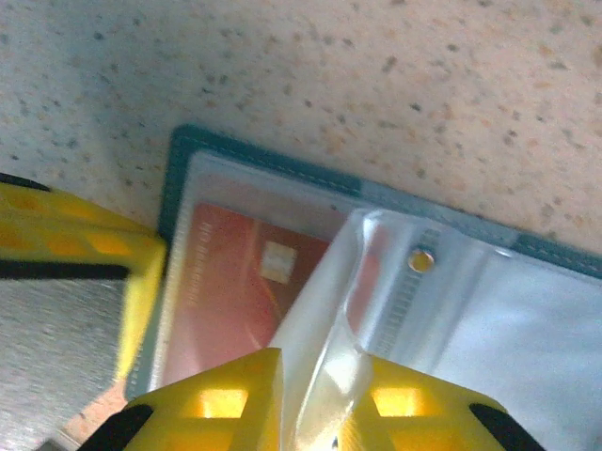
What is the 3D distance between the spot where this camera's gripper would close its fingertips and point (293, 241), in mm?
34

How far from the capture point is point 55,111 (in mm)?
120

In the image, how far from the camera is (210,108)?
4.23 inches

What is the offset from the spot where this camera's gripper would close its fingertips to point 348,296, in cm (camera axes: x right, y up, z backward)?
(1.2, 1.5, -1.3)

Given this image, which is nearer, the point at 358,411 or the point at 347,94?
the point at 358,411

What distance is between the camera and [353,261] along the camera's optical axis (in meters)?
0.104

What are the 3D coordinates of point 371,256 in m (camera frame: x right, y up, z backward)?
(0.019, -0.007, -0.103)

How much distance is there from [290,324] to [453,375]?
0.050 metres

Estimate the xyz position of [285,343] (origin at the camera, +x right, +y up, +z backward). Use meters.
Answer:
(-0.005, -0.034, -0.111)

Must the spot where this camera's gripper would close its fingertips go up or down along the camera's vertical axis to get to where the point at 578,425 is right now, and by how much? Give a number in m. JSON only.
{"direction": "down", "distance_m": 0.021}

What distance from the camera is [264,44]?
0.100m

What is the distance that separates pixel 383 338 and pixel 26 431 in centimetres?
9.0

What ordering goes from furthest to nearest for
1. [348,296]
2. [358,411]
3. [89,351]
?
[348,296]
[89,351]
[358,411]

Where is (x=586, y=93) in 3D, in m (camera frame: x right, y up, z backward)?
(0.067, 0.032, -0.086)

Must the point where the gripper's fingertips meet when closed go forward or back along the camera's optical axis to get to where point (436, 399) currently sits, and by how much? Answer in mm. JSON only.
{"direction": "back", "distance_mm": 28}

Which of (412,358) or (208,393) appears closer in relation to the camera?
(208,393)

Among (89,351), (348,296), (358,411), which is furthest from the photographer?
(348,296)

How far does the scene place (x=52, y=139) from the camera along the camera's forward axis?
4.83 inches

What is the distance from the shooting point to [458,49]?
3.53 inches

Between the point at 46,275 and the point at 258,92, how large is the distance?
6.9 centimetres

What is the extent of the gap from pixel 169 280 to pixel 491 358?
0.101 m

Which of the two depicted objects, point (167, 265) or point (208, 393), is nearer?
point (208, 393)

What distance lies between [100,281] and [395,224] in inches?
2.88

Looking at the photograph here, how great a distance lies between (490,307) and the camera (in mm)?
101

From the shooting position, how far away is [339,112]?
0.327 ft

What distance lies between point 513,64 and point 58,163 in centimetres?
14.0

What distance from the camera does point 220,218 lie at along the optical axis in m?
0.111
